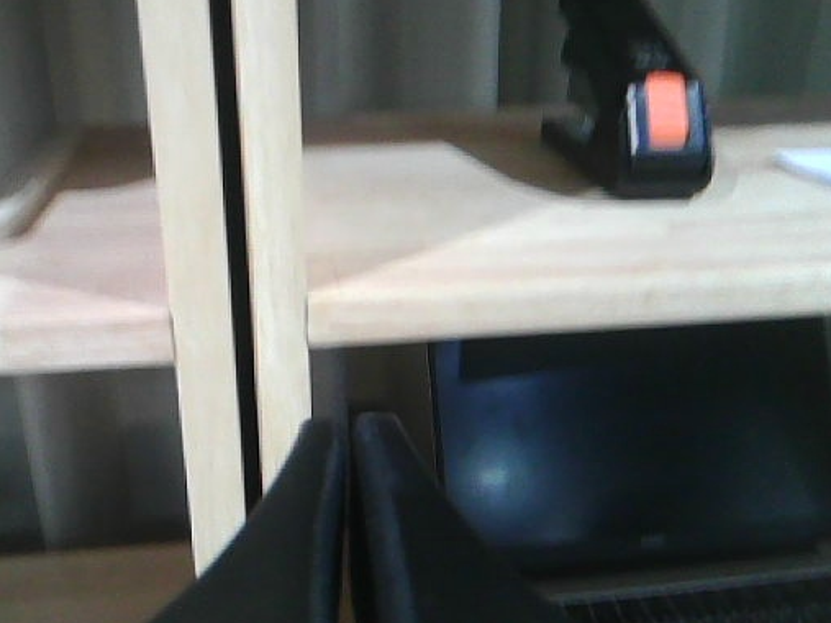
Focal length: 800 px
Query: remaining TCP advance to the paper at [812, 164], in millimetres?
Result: 276 millimetres
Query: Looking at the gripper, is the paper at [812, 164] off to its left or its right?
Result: right
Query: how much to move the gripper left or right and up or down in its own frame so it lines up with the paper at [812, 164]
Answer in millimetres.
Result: right by 230 millimetres / down by 25 millimetres
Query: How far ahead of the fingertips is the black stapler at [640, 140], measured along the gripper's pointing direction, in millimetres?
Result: 241 millimetres
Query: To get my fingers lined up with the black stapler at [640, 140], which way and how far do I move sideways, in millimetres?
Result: right by 132 millimetres
